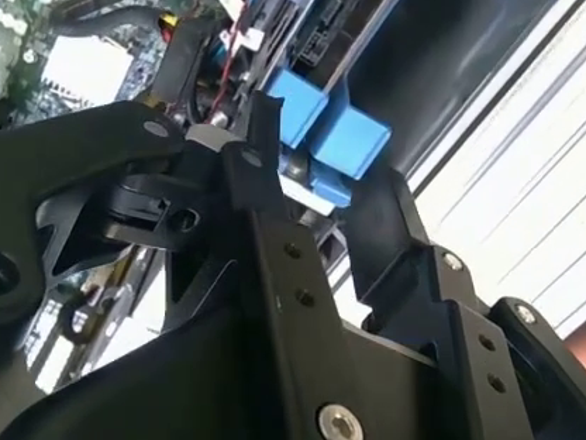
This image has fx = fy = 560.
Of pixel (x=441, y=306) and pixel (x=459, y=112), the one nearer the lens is pixel (x=441, y=306).
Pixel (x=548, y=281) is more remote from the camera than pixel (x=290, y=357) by 38.0 centimeters.
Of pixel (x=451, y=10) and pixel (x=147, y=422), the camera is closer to pixel (x=147, y=422).
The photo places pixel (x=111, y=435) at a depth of 6.4 centimeters.
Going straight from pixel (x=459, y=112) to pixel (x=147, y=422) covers 17.5 centimeters.
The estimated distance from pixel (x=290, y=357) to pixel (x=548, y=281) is 43.5 centimeters.
